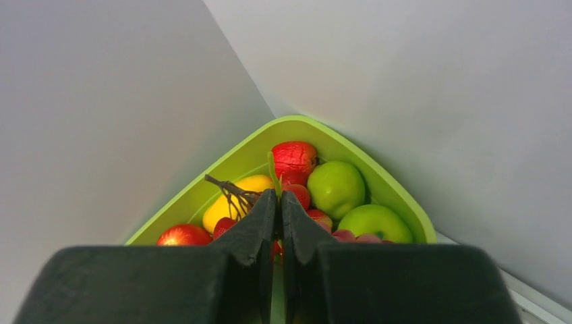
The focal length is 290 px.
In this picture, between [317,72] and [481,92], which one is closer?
[481,92]

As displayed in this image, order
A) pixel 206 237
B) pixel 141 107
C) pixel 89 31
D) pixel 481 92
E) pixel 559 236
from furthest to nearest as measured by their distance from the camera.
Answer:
pixel 206 237, pixel 141 107, pixel 89 31, pixel 559 236, pixel 481 92

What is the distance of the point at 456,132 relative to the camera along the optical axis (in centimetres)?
21.2

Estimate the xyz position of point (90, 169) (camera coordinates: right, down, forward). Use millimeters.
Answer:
(-216, 9, 324)

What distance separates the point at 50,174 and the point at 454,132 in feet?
1.238

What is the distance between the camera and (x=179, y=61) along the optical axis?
1.106ft

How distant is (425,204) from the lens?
1.104 feet

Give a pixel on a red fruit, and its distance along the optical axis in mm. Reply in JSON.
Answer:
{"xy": [183, 235], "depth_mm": 377}

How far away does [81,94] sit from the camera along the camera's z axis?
11.24 inches

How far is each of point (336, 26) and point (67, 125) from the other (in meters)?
0.274

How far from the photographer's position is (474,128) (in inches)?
7.75

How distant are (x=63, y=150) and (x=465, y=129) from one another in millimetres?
366

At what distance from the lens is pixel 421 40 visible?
0.170 m

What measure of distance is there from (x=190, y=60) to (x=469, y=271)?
365mm

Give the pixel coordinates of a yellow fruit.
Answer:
(232, 198)

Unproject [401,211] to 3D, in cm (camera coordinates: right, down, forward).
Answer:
(12.2, 5.2, 30.2)

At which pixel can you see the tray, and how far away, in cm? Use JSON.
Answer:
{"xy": [324, 131], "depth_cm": 36.3}

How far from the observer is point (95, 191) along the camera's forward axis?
1.112 feet

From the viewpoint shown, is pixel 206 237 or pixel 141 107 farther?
pixel 206 237

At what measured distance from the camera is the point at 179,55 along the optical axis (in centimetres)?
33.4
